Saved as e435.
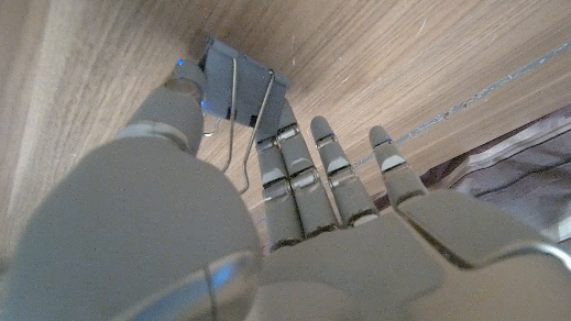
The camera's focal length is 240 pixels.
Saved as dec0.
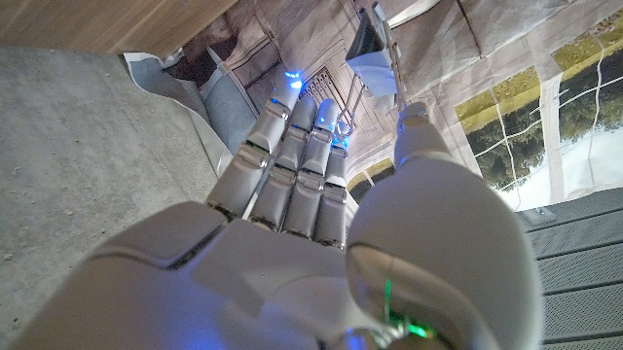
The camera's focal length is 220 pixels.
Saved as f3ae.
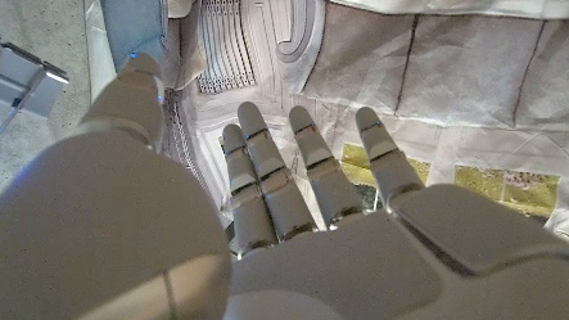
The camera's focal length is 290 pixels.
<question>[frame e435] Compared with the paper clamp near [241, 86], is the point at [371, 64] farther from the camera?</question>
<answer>Yes</answer>
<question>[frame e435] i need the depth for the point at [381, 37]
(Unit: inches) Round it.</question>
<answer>7</answer>
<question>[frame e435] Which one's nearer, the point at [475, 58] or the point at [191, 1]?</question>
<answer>point at [191, 1]</answer>
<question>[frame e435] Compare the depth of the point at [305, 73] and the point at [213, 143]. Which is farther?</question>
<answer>point at [213, 143]</answer>
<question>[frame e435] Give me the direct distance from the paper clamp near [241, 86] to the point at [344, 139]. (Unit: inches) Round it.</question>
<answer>7</answer>
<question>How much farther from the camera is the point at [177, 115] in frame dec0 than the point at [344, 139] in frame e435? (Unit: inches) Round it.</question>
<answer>13</answer>
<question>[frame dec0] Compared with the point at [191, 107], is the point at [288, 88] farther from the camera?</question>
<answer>No</answer>
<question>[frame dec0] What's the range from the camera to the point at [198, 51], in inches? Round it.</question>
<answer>24</answer>
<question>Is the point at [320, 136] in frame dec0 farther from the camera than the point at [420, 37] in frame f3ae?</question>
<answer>No</answer>
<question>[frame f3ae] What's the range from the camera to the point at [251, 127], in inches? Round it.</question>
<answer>6</answer>
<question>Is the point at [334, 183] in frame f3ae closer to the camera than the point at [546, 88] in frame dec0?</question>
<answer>Yes</answer>
